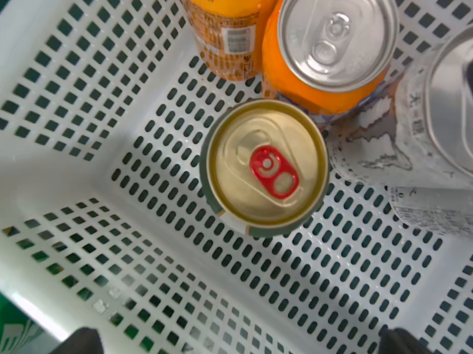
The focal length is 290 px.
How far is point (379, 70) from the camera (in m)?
0.135
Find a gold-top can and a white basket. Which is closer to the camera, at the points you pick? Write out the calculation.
Gold-top can: pixel (265, 151), depth ≈ 13.3 cm
White basket: pixel (239, 326), depth ≈ 21.3 cm
Depths: 13.3 < 21.3
Closer to the camera: gold-top can
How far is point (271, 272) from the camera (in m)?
0.249
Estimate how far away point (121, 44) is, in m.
0.201
